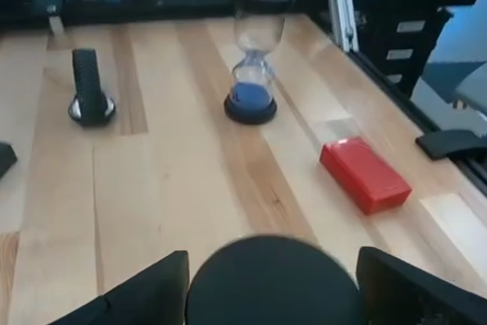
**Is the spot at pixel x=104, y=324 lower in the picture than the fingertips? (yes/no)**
Yes.

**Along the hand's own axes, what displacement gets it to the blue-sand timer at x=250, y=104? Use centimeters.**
left 0.6, then up 3.0, then forward 20.9

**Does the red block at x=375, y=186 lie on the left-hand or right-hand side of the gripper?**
right

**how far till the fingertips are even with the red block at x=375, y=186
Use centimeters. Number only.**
13.2

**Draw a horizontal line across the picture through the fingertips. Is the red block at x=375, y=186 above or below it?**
Above.

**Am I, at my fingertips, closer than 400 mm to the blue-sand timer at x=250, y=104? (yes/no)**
Yes.

